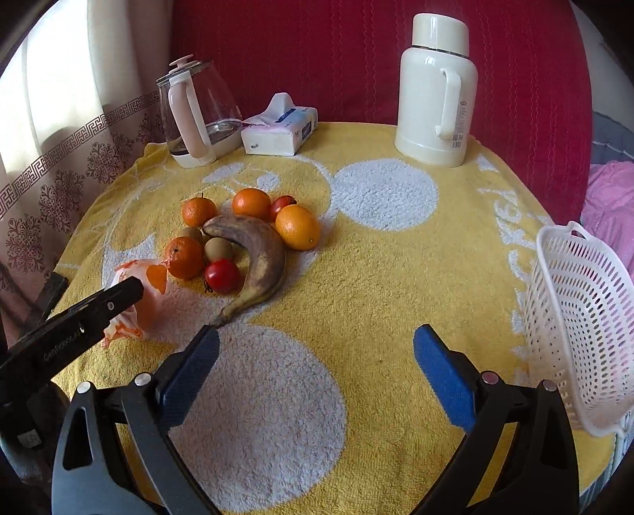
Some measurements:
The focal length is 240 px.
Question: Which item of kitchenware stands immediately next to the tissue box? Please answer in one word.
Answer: Pitcher

Question: What's the z-distance of the bag at pixel (x=153, y=295) from the camera? Tell me briefly.
Answer: The depth of the bag at pixel (x=153, y=295) is 15.7 centimeters.

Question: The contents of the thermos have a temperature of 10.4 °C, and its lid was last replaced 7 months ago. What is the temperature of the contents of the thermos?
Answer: 10.4 °C

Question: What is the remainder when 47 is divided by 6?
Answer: The remainder when 47 is divided by 6 is 5.

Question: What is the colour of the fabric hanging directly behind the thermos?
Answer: Dark red

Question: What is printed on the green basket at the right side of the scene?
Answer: The basket at the right is white rather than green, and it has a pattern of holes instead of a visible print.

Question: Can you measure the bag at pixel (x=153, y=295) to the spot at pixel (x=437, y=321)? Use a full sentence.
Answer: The spot at pixel (x=437, y=321) lies at a distance from the bag at pixel (x=153, y=295) of about 21.8 centimeters.

